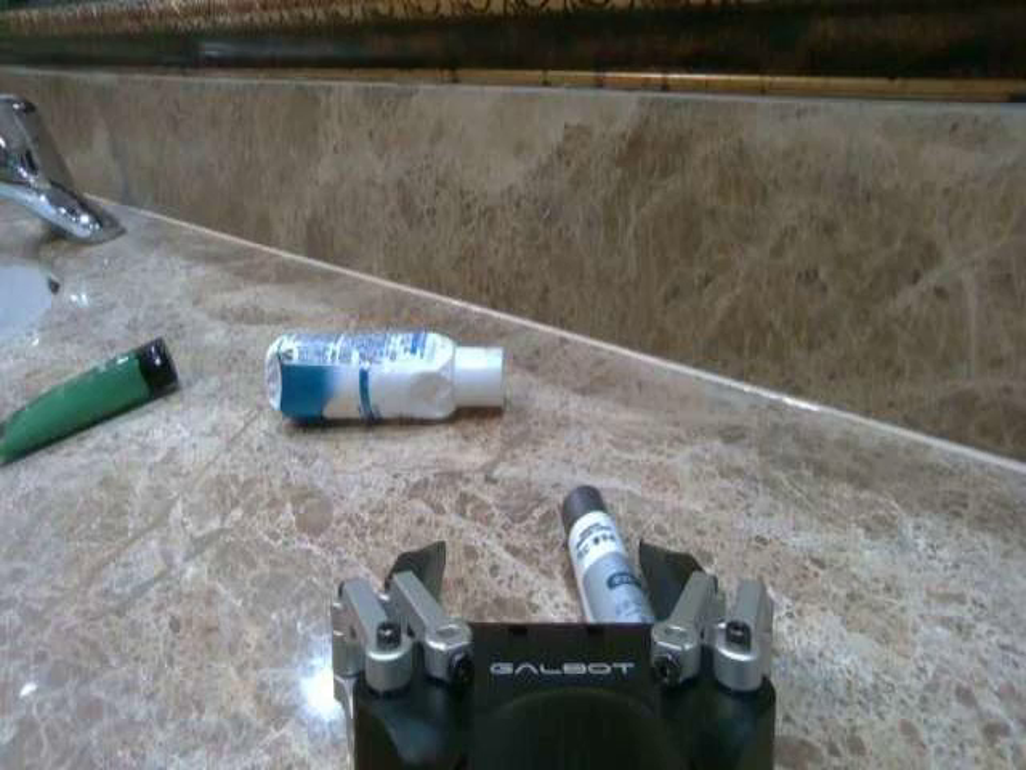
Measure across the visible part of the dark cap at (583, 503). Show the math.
True span ≈ 1.9 cm
Edge pixels: (561, 518), (600, 493)
Apparent span = sqrt((600 - 561)^2 + (518 - 493)^2) = 46 px
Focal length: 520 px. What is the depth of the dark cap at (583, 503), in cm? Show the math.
Depth = focal length * true span / apparent span = 520 * 1.9 / 46 = 21.5 cm
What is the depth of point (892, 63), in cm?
22.8
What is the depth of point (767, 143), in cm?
26.5
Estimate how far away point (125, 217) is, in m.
0.656
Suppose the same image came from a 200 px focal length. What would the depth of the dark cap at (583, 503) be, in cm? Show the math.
Depth = focal length * true span / apparent span = 200 * 1.9 / 46 = 8.3 cm
